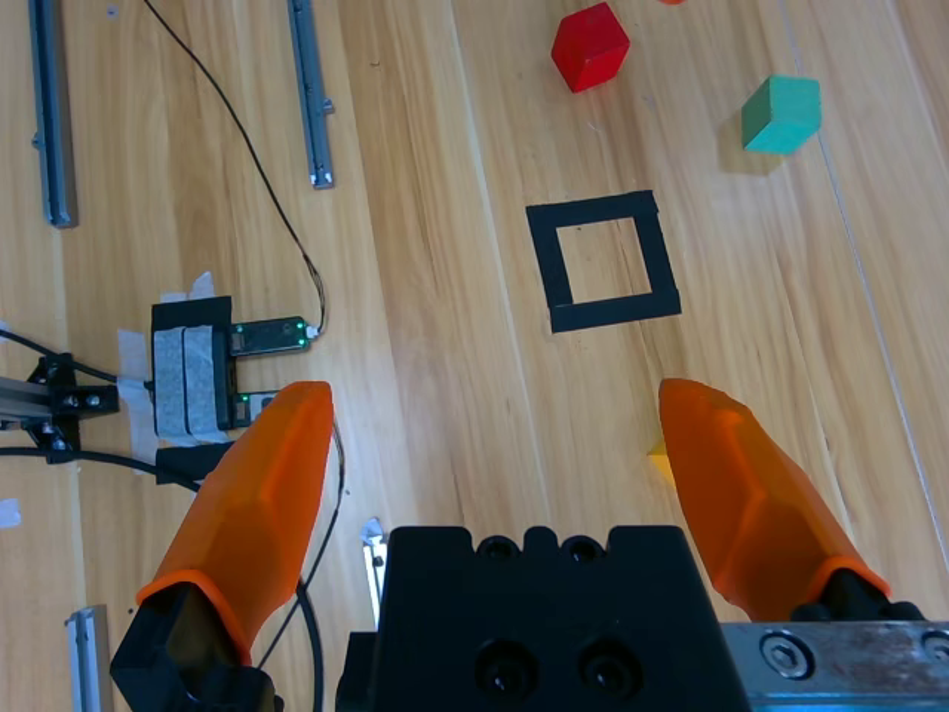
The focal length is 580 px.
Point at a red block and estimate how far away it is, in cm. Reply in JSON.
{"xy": [590, 45], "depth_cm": 43.0}
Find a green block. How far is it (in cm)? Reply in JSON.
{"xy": [782, 111], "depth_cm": 43.2}
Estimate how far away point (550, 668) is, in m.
0.064
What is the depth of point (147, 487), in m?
0.395
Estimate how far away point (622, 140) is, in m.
0.465
